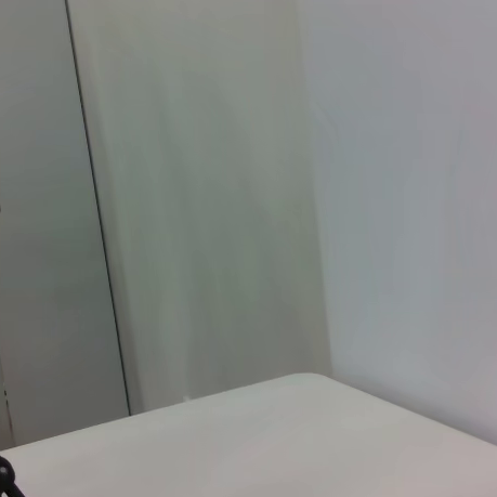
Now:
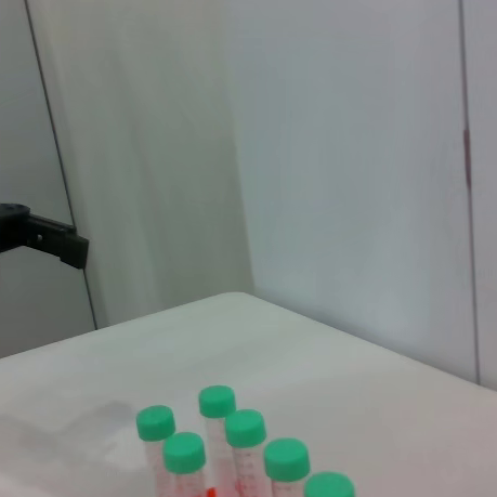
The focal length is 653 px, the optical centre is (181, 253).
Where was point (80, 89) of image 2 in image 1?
[124, 144]
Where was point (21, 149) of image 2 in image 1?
[58, 207]
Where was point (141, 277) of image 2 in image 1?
[182, 347]
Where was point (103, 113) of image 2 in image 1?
[147, 168]
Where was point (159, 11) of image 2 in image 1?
[215, 57]
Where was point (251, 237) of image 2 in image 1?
[330, 306]
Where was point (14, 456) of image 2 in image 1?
out of view
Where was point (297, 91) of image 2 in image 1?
[402, 127]
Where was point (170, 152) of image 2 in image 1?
[221, 209]
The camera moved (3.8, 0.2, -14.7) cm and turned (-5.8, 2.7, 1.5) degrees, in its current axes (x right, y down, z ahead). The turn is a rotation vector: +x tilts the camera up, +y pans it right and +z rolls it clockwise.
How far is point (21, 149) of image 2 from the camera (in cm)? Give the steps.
Match in image 1: (58, 207)
Lens distortion: small
Corrected for the turn = (58, 207) rotated by (5.8, -2.7, -1.5) degrees = (22, 143)
Shift in y = 143 - 149 = -6 px, too small to triangulate
Estimated depth ≈ 204.5 cm
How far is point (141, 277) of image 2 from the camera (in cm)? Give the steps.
Match in image 1: (182, 347)
Lens distortion: small
Corrected for the turn = (182, 347) rotated by (5.8, -2.7, -1.5) degrees = (153, 281)
Shift in x = 153 - 141 = 12 px
Pixels from centre = 153 - 181 = -28 px
Depth = (focal length × move right - pixels from centre × move ahead) / shift = (653 × 3.8 - (-28) × (-14.7)) / 12 = (2481.4 - 411.6) / 12 = 2069.8 / 12 = 172.5 cm
